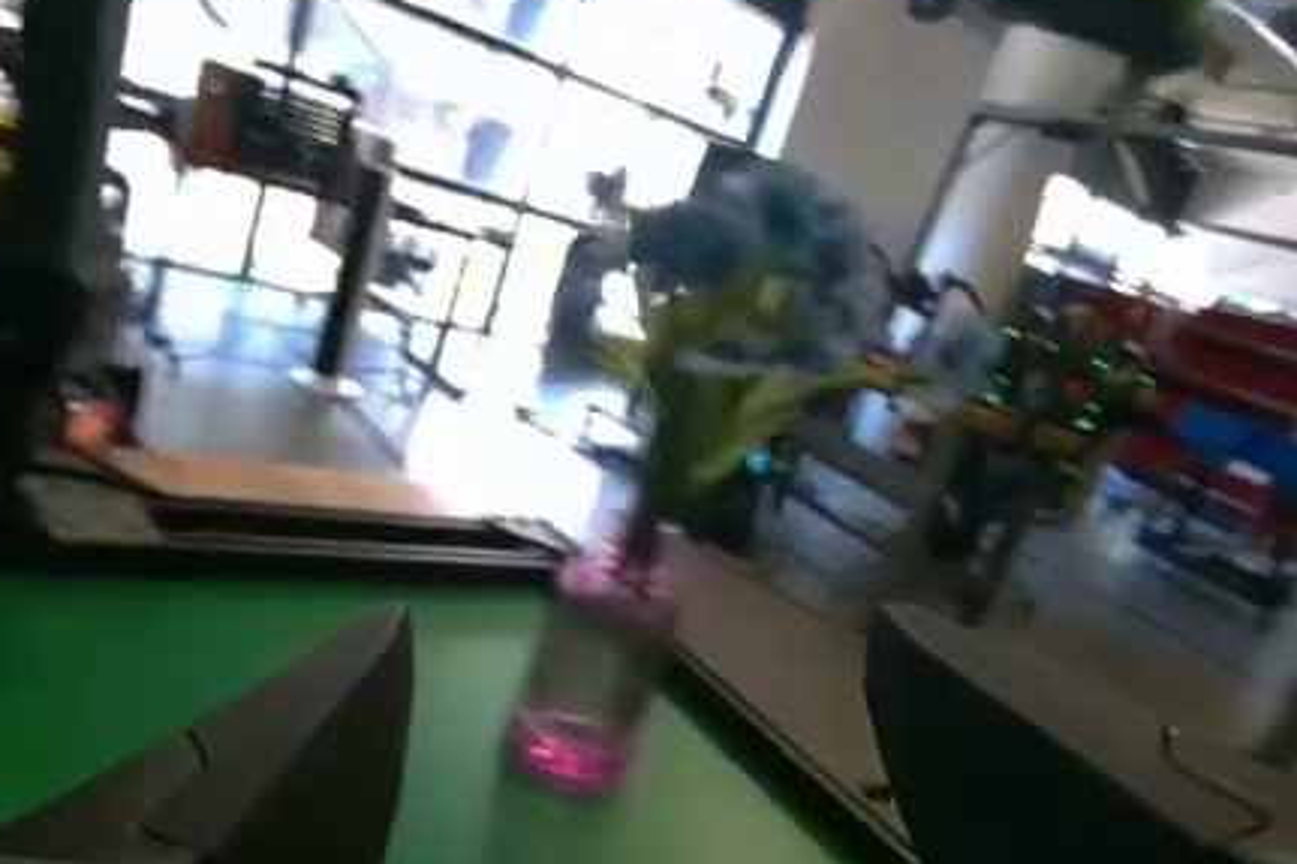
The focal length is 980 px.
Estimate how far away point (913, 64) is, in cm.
460.3
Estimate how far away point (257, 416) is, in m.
3.365
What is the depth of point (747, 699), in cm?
55.8
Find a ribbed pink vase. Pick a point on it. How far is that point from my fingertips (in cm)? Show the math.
Where the fingertips would meet: pixel (668, 654), depth ≈ 10.9 cm
Ribbed pink vase: pixel (600, 660), depth ≈ 44.0 cm
Forward = object depth − fingertip depth = 44.0 − 10.9 = 33.1 cm
Right of the fingertips ≈ 0.2 cm
Down from the fingertips ≈ 5.9 cm
Distance = √(forward² + right² + down²) = √(33.1² + 0.2² + 5.9²) = 33.6 cm
